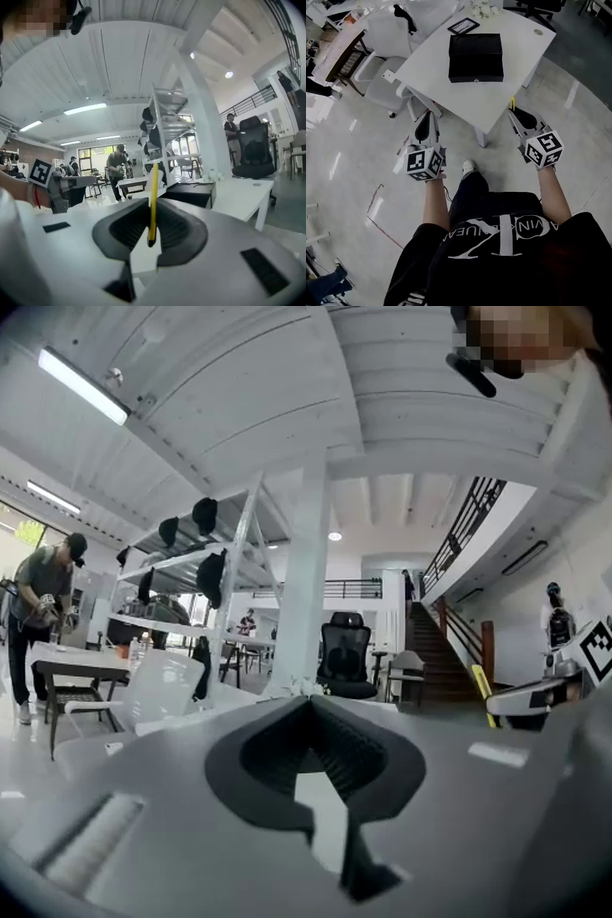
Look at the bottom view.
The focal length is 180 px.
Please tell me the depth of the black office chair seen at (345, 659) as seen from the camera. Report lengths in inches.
69.3
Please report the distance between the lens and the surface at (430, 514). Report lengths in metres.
5.415
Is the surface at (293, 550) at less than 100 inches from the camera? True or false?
true
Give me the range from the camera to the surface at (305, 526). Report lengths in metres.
1.243
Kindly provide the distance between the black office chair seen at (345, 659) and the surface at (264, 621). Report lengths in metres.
4.943
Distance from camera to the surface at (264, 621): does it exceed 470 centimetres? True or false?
true
